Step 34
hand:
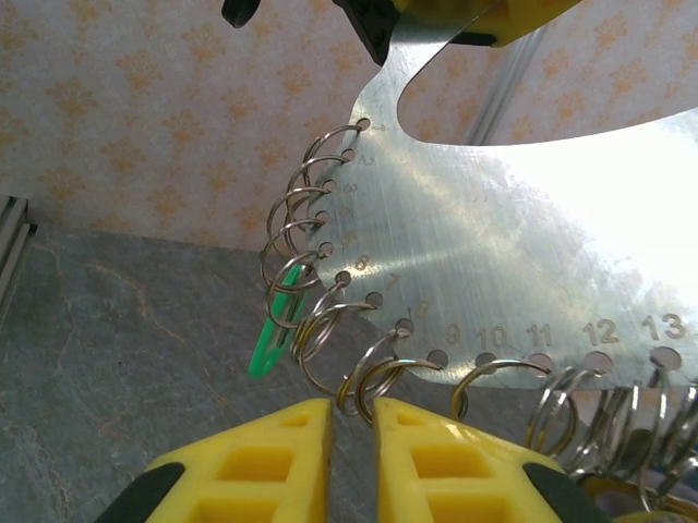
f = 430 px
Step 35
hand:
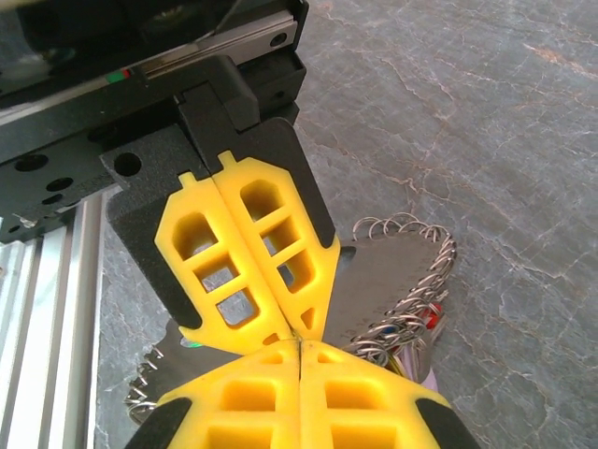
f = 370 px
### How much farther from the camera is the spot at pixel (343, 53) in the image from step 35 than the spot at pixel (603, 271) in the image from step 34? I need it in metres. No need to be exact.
0.28 m

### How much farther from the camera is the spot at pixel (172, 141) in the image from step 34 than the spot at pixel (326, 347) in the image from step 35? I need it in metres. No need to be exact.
0.56 m

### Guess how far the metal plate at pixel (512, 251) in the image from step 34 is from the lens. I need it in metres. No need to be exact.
about 0.09 m

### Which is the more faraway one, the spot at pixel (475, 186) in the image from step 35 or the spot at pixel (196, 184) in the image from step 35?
the spot at pixel (475, 186) in the image from step 35

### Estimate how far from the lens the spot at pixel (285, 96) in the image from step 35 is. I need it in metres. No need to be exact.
about 0.14 m

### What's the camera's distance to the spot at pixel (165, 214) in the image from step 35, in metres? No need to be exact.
about 0.09 m

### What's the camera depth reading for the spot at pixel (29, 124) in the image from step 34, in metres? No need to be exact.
about 0.56 m

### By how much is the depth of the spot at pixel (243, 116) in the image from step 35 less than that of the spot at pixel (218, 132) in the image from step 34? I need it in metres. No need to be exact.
0.57 m

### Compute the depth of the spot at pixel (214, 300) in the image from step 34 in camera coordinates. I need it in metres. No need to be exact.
about 0.56 m

